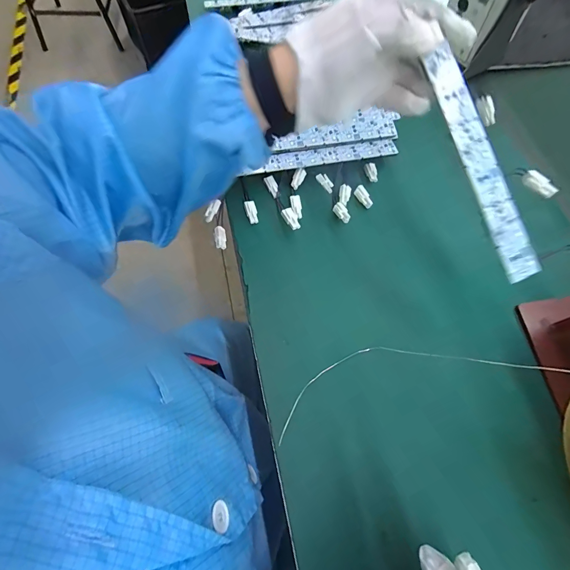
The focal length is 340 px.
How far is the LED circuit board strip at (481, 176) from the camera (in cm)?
25.1
